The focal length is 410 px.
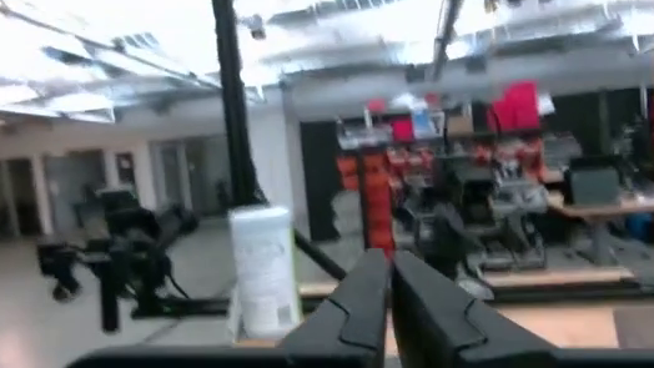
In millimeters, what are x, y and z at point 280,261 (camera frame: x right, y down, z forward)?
(-79, 132, 687)

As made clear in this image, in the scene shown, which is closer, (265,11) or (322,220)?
(265,11)

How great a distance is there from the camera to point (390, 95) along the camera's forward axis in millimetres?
4915

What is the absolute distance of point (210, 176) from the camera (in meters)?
5.164

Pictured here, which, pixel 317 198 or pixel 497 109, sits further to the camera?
pixel 317 198

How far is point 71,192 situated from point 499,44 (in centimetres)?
560.0

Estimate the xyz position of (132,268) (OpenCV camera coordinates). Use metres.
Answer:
(-0.384, 0.169, 0.810)

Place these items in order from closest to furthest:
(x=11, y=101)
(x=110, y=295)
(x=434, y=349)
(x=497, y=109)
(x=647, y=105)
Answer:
(x=434, y=349) → (x=110, y=295) → (x=497, y=109) → (x=647, y=105) → (x=11, y=101)

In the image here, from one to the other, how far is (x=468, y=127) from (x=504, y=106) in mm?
256

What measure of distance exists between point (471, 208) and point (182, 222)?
67.7 centimetres

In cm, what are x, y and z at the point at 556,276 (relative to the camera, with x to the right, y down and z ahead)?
(46.1, 18.6, 78.0)

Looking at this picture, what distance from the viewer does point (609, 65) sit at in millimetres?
4511

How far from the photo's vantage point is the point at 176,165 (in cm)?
521.4

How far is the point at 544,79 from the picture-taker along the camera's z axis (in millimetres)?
4626

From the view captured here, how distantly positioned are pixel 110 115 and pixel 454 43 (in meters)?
4.389

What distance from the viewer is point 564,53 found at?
459.1 centimetres

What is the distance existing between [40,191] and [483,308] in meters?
6.306

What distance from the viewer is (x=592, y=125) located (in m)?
4.502

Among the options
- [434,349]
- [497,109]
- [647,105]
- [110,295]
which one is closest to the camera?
[434,349]

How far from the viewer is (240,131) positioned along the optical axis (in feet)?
2.584

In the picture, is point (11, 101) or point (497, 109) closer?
point (497, 109)

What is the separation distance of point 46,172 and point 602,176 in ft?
19.554

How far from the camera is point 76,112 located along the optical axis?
17.209 feet
